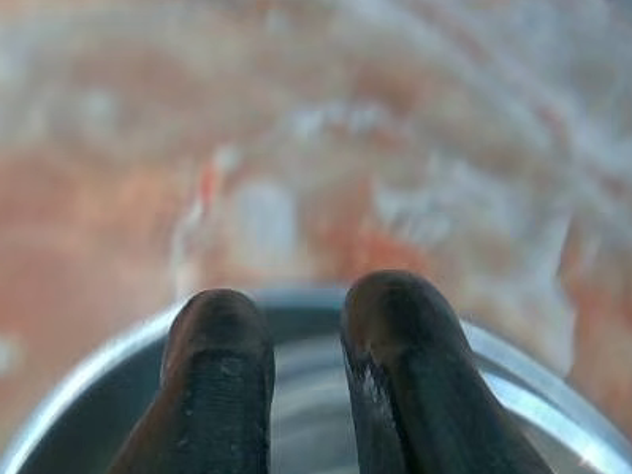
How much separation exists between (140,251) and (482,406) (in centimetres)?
17.4

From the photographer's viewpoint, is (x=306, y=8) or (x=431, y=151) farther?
(x=306, y=8)

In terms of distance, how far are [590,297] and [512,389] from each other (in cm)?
12.6

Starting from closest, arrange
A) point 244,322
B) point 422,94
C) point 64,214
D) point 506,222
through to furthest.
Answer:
1. point 244,322
2. point 64,214
3. point 506,222
4. point 422,94

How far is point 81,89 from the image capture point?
27.6cm

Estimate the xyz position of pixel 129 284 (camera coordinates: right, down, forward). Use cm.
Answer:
(-6.3, 1.6, 21.0)

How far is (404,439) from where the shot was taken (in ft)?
0.213

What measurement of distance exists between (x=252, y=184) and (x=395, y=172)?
0.240ft

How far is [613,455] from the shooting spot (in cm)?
17.1

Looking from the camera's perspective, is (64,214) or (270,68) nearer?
(64,214)

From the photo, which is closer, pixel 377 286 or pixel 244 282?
pixel 377 286

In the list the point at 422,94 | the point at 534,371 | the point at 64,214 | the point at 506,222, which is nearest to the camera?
the point at 534,371

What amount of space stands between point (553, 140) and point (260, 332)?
0.327 m

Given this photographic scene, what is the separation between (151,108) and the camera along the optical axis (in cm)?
28.1

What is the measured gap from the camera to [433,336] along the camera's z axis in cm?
8.1

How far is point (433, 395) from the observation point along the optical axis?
6.8 cm

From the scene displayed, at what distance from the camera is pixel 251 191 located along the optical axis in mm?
262

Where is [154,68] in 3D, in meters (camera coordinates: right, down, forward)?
(-0.077, -0.079, 0.303)

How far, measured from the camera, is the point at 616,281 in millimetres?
299

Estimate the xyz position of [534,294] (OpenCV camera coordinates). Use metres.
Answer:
(0.091, 0.024, 0.273)

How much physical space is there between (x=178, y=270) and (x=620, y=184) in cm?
26.0

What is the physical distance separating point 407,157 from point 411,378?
0.251m

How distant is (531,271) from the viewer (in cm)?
28.3
